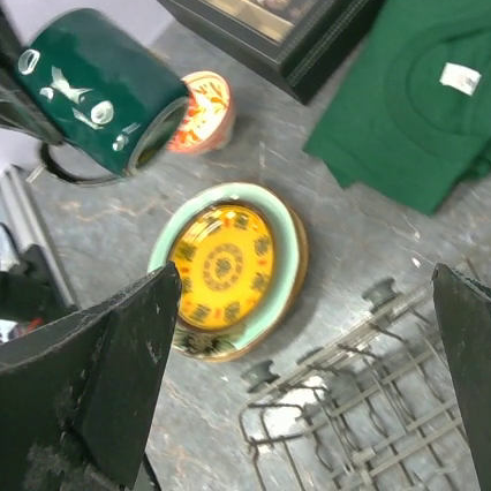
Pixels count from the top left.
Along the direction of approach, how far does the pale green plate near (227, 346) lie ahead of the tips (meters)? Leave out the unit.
0.11
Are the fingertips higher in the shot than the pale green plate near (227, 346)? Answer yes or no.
yes
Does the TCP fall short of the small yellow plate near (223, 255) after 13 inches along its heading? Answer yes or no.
no
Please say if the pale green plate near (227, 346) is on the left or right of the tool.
left
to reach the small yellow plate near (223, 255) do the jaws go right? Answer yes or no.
no
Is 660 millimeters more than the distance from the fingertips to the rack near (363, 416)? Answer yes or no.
yes
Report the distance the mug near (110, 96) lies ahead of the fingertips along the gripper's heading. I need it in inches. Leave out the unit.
6
